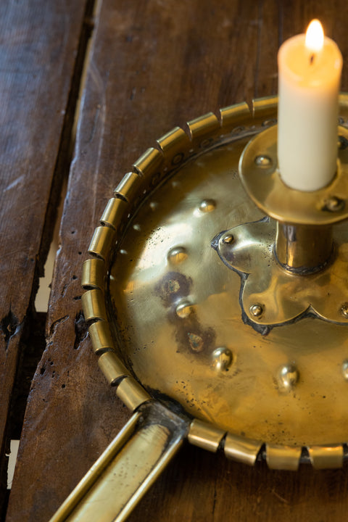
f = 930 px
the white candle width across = 21 millimeters
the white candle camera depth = 325 millimeters
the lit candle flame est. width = 6 millimeters
